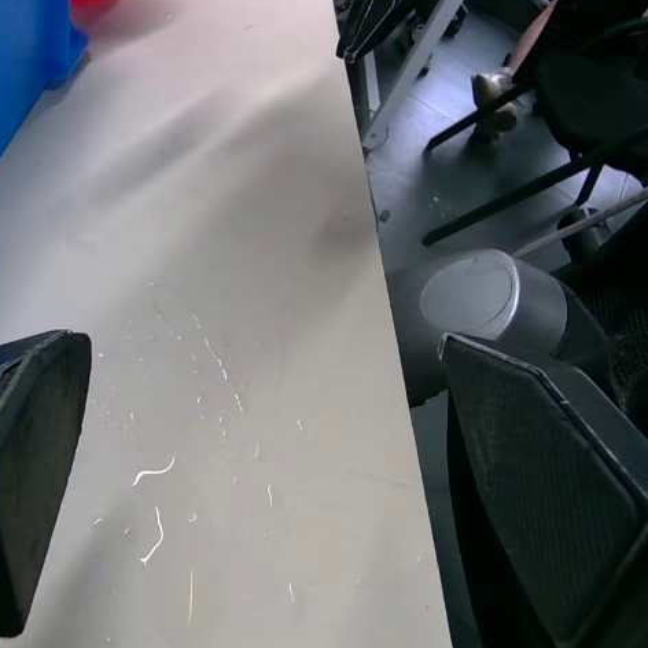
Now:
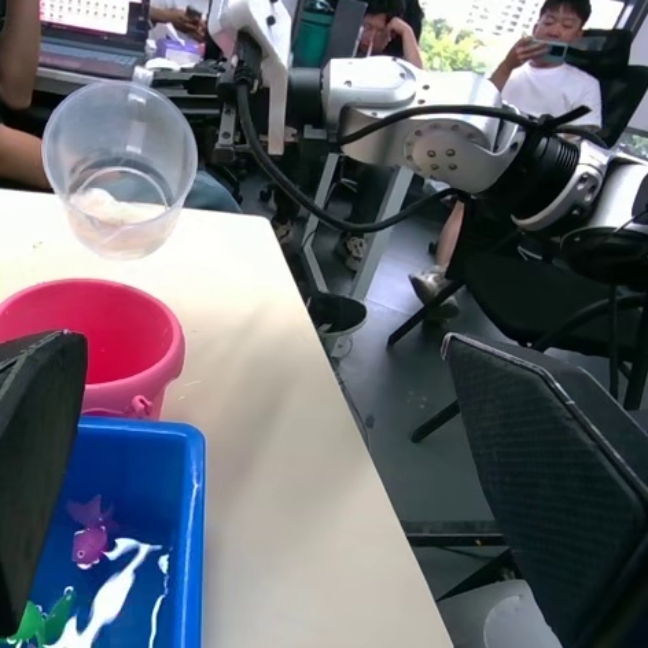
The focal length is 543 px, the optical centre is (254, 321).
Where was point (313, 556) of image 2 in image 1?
[242, 158]
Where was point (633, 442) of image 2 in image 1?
on the gripper
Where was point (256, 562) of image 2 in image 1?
[174, 140]
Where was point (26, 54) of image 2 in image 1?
out of view
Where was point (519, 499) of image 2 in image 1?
on the gripper
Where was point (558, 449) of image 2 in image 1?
on the gripper
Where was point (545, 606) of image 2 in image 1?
on the gripper
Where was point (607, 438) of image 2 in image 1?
on the gripper
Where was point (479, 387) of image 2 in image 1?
on the gripper
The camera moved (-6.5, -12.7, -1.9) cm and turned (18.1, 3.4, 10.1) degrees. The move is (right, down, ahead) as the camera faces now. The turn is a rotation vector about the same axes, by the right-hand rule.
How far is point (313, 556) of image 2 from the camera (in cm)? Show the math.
In image 1: (242, 158)
Lens distortion: small
Without the rotation = (242, 158) rotated by (-18.1, -3.4, -10.1) degrees = (198, 340)
Parallax in y = 340 - 556 = -216 px
Pixels from centre = 340 - 321 = 19 px
Depth = (focal length * move down - pixels from centre * move ahead) / parallax = (543 * (-12.7) - 19 * (-1.9)) / (-216) = (-6896.1 - (-36.1)) / (-216) = -6860 / (-216) = 31.8 cm
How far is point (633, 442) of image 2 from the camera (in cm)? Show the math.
In image 1: it moves with the camera, so can't triangulate
Estimated depth ≈ 6.2 cm
